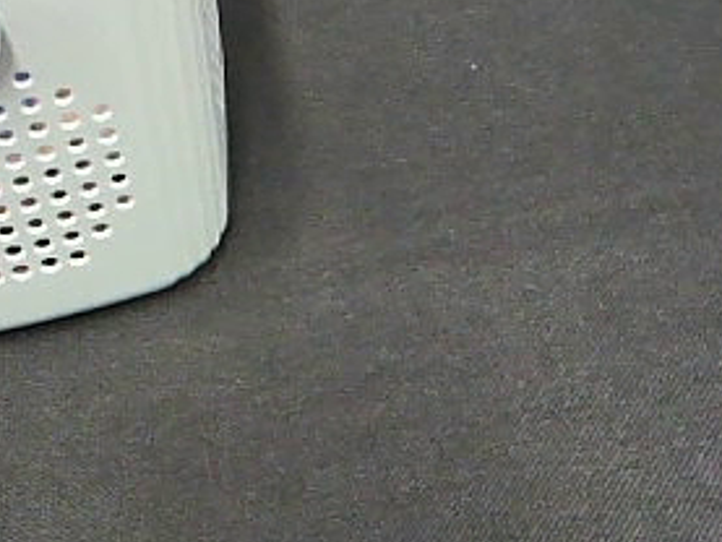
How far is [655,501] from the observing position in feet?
1.336

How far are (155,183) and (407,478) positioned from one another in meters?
0.126

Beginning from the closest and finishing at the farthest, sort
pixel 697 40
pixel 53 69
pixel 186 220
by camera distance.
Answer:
1. pixel 53 69
2. pixel 186 220
3. pixel 697 40

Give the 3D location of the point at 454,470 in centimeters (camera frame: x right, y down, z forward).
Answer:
(3.0, 6.4, 41.6)

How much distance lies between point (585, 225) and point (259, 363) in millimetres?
132

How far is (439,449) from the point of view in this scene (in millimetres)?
421

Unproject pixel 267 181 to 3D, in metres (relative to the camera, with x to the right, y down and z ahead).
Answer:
(-0.037, -0.035, 0.508)

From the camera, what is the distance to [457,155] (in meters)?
0.514

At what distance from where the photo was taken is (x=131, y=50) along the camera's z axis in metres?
0.377

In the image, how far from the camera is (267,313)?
462mm

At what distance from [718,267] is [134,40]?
0.223 metres

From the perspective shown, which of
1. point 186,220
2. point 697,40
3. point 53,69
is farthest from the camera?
point 697,40

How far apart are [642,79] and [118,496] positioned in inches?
10.80

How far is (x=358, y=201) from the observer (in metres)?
0.499

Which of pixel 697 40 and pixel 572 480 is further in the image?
pixel 697 40

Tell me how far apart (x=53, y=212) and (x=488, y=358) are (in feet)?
0.509

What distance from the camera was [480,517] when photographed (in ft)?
1.325

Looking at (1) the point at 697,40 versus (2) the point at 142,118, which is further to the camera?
(1) the point at 697,40

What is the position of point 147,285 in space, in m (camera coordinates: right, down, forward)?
(-0.076, 0.005, 0.454)

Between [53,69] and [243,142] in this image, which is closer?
[53,69]

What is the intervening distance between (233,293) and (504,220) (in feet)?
0.345

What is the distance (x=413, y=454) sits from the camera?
1.377 feet

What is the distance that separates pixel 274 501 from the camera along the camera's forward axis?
0.409 metres
